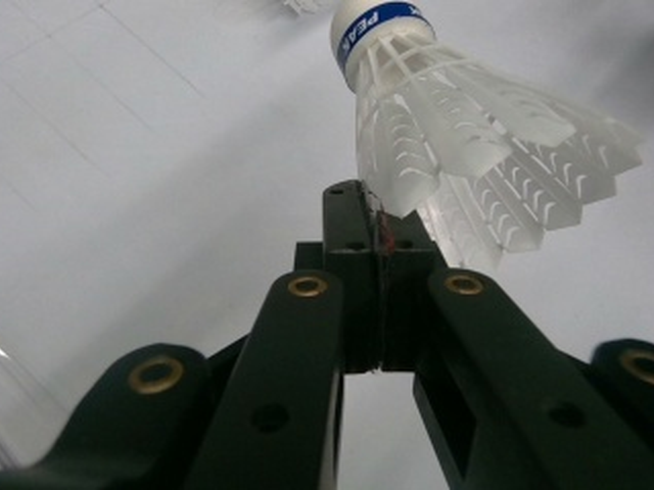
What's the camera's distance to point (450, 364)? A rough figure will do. around 7 cm
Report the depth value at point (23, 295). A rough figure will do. around 18 cm
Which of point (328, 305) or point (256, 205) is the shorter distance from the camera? point (328, 305)
